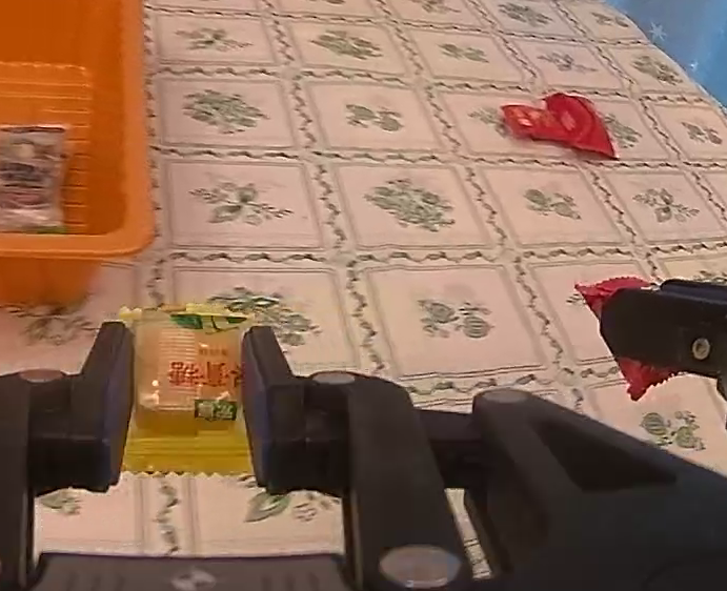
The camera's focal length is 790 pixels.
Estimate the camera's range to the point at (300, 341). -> About 0.375 m.
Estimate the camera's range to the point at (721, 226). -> About 0.527 m.
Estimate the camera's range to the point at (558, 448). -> About 0.094 m.
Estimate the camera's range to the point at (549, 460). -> About 0.088 m.
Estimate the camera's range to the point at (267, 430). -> About 0.104 m.
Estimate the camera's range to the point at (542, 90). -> About 0.597 m.
